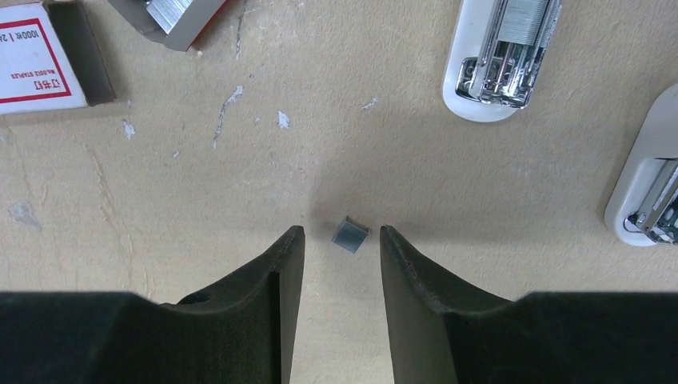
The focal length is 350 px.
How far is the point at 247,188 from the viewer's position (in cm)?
16.0

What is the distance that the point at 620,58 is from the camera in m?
0.123

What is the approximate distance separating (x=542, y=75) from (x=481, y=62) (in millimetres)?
40

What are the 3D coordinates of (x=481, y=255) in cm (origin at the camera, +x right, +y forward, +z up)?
(6.4, 16.2, -2.7)

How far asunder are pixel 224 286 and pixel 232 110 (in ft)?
0.282

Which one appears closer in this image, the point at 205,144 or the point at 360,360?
the point at 205,144

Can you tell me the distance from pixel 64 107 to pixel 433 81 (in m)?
0.145

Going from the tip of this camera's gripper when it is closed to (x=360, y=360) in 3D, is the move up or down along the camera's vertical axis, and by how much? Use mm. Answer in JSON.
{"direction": "down", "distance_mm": 78}

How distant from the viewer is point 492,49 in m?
0.099

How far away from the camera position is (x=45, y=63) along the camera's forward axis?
5.05 inches

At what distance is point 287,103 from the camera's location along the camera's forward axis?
0.142m

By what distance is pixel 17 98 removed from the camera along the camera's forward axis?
135 millimetres

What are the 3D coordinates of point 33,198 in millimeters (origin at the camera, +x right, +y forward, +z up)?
(-159, 174, 0)

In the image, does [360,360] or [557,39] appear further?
[360,360]

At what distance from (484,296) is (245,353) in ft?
0.167

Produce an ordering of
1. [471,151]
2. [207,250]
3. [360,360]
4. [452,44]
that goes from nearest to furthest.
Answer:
[452,44]
[471,151]
[207,250]
[360,360]

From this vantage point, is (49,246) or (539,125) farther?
(49,246)

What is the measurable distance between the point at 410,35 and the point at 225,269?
0.141m

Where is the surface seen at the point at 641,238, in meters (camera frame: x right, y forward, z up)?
(0.122, 0.141, -0.017)

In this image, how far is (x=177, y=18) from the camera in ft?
0.409

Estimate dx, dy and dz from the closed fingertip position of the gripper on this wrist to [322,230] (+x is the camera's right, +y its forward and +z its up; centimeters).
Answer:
(-0.9, 1.6, 0.0)

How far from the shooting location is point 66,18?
0.420 feet

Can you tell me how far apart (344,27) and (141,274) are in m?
0.164

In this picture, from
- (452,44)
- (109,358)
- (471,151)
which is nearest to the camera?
(109,358)

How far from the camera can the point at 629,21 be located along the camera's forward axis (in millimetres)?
118

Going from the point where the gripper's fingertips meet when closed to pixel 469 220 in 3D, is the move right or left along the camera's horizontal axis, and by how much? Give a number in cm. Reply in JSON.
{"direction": "right", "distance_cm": 5.7}

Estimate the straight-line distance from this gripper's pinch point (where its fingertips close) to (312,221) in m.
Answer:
0.020
